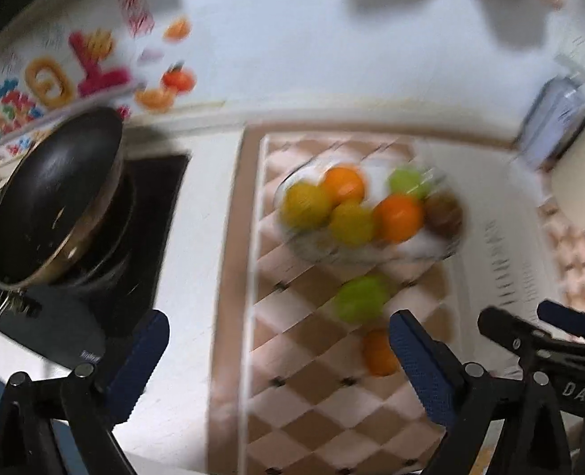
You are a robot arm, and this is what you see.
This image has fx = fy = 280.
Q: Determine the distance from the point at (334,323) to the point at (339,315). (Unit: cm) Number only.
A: 2.6
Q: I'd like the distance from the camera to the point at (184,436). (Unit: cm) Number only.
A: 25.4
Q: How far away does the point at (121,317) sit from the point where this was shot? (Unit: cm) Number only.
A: 31.9
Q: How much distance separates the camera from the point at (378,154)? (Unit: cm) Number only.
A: 43.1
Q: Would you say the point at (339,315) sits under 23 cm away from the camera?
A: No
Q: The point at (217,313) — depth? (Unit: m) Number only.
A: 0.327
